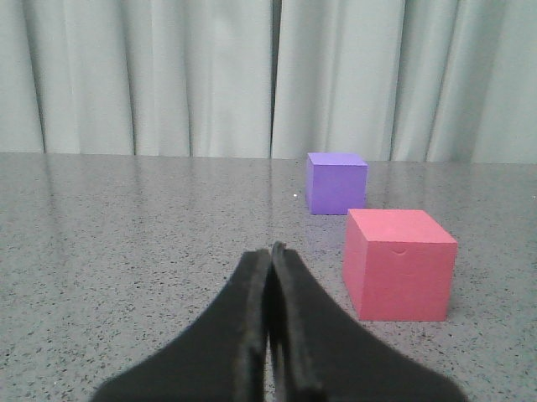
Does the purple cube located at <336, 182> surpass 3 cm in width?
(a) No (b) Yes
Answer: b
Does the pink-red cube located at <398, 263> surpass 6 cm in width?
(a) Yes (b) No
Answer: a
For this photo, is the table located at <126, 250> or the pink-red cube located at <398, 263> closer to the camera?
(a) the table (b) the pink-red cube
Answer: b
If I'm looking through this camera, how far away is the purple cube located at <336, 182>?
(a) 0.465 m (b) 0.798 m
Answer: a
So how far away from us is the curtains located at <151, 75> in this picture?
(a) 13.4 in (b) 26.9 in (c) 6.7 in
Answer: b
